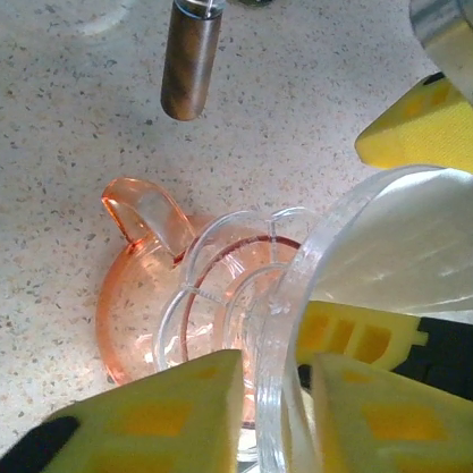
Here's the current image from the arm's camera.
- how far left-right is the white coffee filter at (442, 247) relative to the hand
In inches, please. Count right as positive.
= +2.0
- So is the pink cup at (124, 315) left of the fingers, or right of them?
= left
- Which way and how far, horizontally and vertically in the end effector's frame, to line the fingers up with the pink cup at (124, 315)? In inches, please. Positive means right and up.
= [-3.1, -3.1]
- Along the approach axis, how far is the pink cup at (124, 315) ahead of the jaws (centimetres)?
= 11.1
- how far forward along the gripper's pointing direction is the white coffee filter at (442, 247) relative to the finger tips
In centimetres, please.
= 5.1
